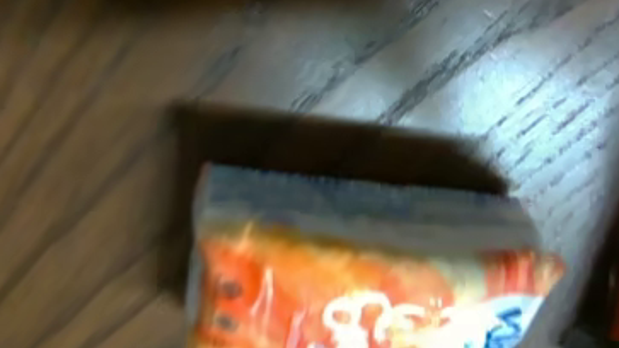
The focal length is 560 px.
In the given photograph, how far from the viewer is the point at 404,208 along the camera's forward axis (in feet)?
0.389

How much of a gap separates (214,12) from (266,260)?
1.85 inches

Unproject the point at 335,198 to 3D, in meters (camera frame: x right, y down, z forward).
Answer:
(0.005, 0.005, 0.116)

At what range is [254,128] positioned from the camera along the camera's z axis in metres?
0.116

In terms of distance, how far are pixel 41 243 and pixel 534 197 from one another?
0.382 ft

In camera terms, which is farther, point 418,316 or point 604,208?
point 604,208

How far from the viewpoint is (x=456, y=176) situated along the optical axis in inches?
5.01

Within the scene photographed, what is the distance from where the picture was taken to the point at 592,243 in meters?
0.142

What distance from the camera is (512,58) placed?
11.2 cm

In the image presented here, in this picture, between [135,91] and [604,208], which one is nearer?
[135,91]

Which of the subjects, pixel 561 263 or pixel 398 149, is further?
pixel 561 263

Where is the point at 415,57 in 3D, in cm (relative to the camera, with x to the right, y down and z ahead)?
(2.0, -2.3, 11.1)

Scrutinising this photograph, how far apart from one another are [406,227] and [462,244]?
0.011 m

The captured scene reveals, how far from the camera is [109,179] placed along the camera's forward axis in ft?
0.392

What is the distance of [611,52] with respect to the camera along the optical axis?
11.3 centimetres

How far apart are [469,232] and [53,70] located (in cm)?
8.9

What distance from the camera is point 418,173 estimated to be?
12.6 centimetres

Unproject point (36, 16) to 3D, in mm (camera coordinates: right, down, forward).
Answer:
(-51, -29, 99)

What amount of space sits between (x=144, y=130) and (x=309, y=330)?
0.053m

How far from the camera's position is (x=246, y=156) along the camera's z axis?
0.120 meters

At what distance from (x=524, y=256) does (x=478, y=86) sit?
1.39 inches
